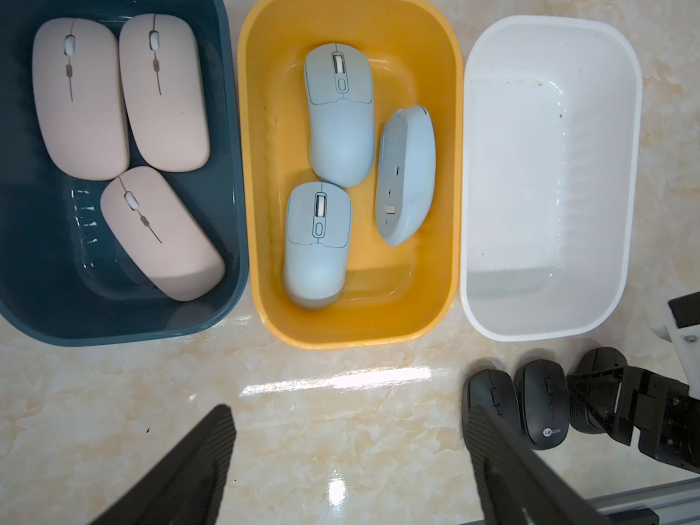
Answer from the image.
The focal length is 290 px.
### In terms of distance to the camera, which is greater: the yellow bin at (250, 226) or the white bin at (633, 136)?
white bin

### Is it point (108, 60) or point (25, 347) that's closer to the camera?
point (108, 60)

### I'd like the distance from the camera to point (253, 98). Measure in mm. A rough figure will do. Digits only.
215

